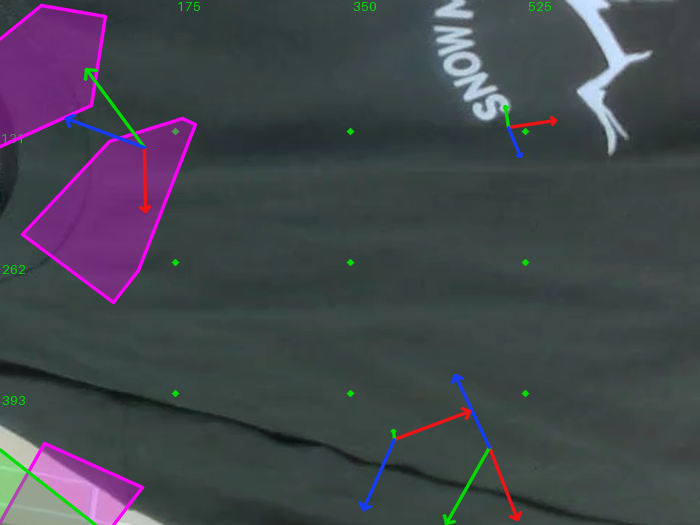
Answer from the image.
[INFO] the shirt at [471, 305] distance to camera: 432 millimetres
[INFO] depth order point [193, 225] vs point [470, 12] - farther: point [193, 225]
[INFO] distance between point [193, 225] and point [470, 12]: 118 millimetres
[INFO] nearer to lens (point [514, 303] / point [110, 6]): point [110, 6]
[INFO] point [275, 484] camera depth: 543 millimetres
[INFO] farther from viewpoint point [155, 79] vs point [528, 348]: point [528, 348]
